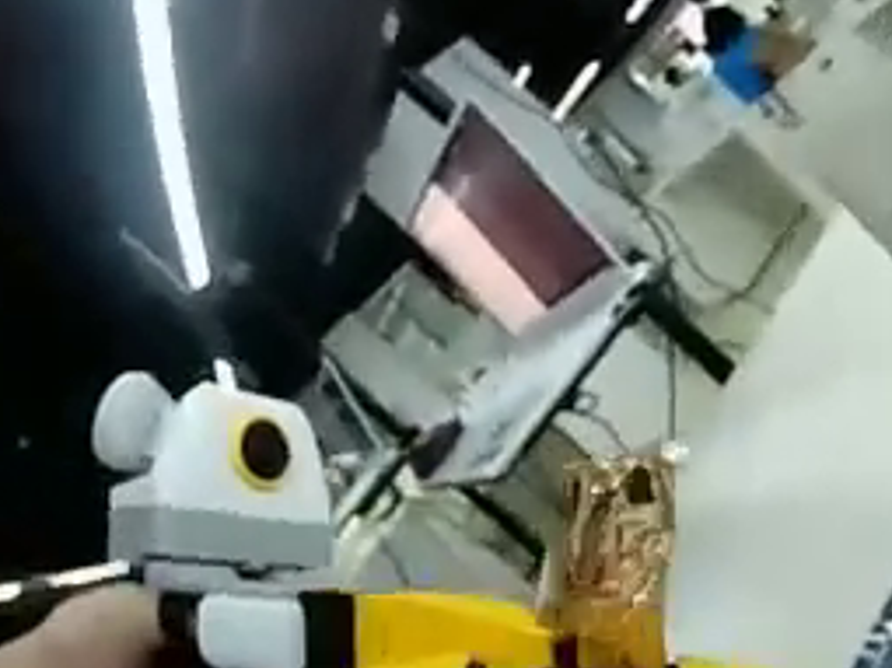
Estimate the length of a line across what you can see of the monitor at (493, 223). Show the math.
Real size ≈ 21.1 cm
Edge pixels: (437, 161), (561, 299)
Size in pixels = √((561 − 437)² + (299 − 161)²) = 186 px
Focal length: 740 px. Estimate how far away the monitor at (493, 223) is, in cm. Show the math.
Depth = focal length × real size / size in pixels = 740 × 21.1 / 186 = 83.9 cm
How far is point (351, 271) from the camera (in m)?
5.334
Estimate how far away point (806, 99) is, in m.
2.647
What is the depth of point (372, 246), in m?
5.275
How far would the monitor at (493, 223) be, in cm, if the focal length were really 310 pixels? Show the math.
Depth = focal length × real size / size in pixels = 310 × 21.1 / 186 = 35.2 cm
